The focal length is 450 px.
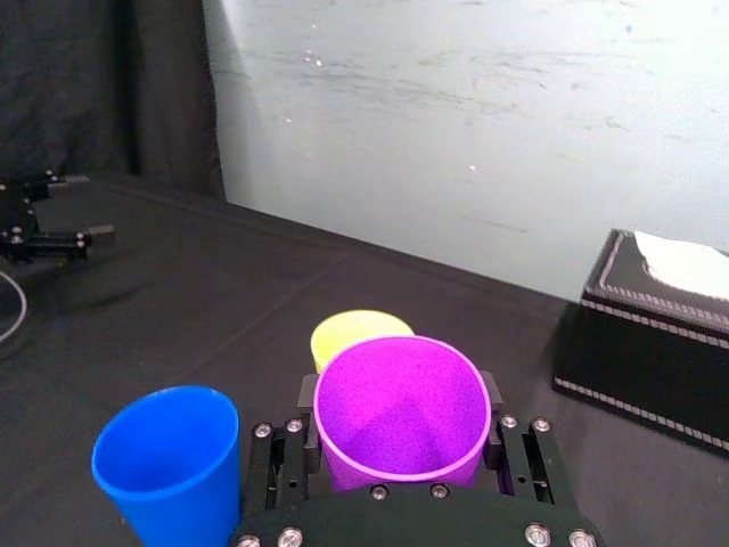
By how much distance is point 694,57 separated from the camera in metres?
0.524

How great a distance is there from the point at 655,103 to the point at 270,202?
75.1cm

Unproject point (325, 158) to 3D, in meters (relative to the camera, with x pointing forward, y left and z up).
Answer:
(0.891, 0.087, 0.242)

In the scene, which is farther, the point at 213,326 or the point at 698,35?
the point at 698,35

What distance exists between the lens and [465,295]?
1.543 ft

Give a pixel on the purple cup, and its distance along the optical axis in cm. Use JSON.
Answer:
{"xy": [401, 415], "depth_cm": 19.0}

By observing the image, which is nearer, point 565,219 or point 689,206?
point 689,206

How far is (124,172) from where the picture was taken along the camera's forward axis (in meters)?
0.849

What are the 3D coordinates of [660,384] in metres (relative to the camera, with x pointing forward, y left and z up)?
(0.300, -0.197, -0.070)

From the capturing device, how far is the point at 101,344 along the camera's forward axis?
390 millimetres

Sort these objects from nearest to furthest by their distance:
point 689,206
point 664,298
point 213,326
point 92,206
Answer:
point 664,298 → point 213,326 → point 689,206 → point 92,206

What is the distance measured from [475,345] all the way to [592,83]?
0.422 m

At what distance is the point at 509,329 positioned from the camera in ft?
1.379

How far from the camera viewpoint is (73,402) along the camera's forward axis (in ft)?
1.088

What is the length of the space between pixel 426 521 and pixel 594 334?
0.245m

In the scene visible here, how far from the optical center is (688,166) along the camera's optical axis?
0.569 m

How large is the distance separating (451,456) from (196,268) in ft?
1.350

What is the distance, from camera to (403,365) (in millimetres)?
183
